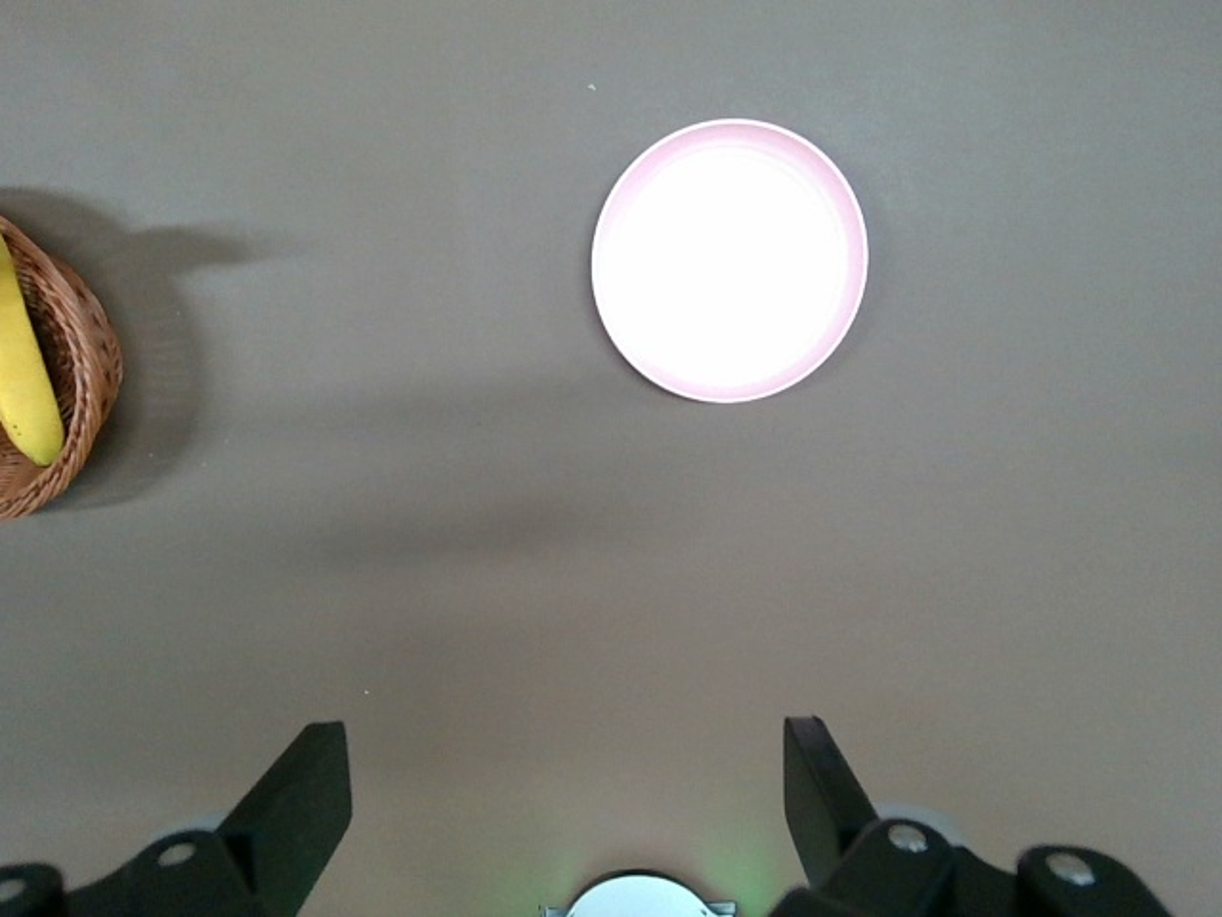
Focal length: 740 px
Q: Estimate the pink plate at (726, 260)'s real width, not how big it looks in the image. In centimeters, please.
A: 19.9cm
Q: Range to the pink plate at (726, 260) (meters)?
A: 0.540m
